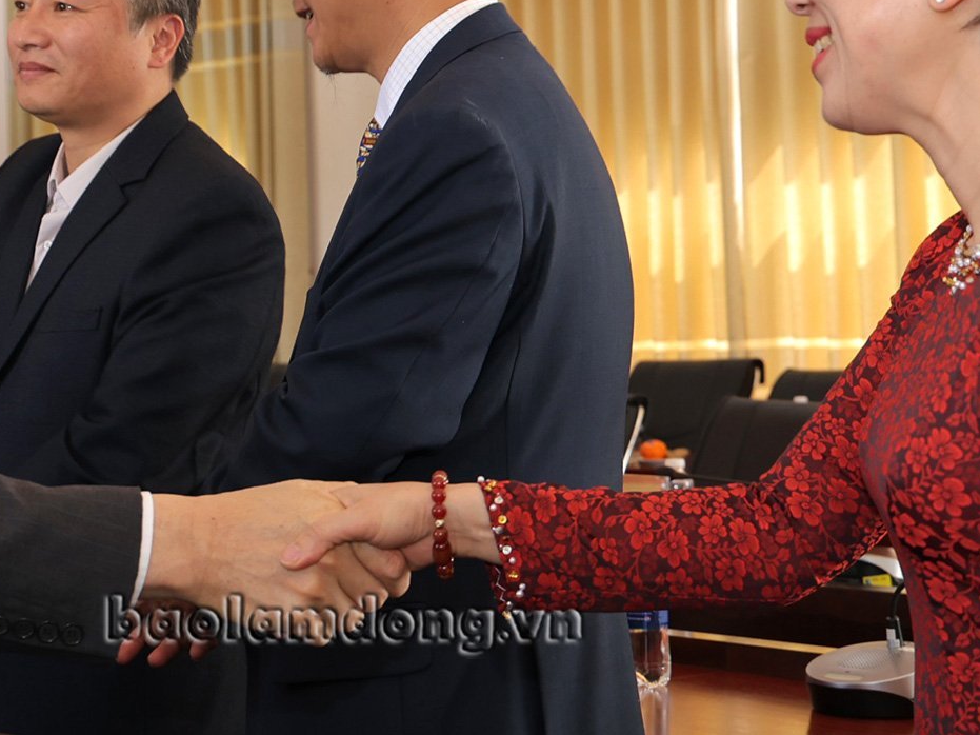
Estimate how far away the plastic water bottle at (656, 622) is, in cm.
224.2
